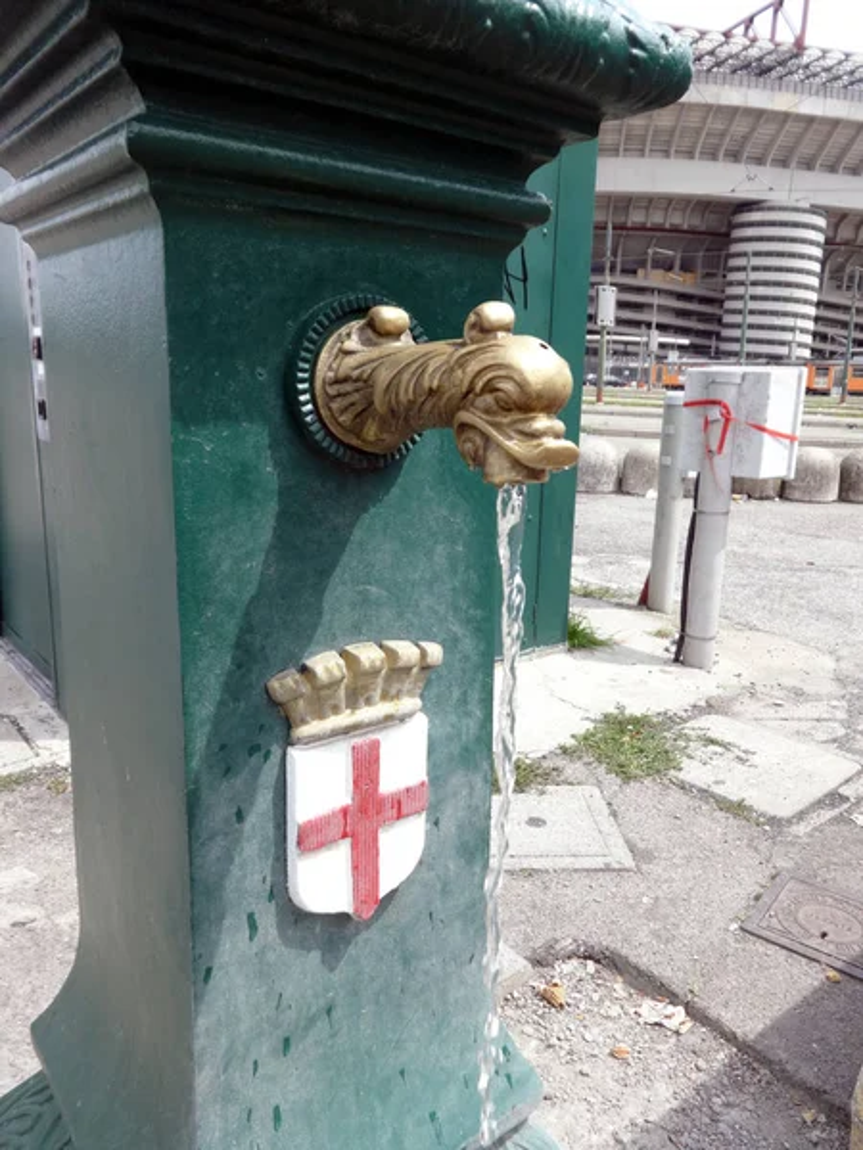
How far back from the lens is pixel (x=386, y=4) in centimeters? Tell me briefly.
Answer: The camera sees pixel (x=386, y=4) at a depth of 98.7 cm.
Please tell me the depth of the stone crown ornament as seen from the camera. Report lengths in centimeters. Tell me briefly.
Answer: The distance from the camera to the stone crown ornament is 109.6 cm.
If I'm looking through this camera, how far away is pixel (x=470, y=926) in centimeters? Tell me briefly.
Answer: Seen from the camera, pixel (x=470, y=926) lies at a depth of 120.4 cm.
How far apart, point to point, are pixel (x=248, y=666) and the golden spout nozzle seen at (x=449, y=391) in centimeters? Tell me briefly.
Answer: Straight-line distance, pixel (x=248, y=666) to the golden spout nozzle seen at (x=449, y=391): 26.3 cm.
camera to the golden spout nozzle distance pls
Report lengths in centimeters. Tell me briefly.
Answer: The z-distance from the camera to the golden spout nozzle is 100.4 cm.
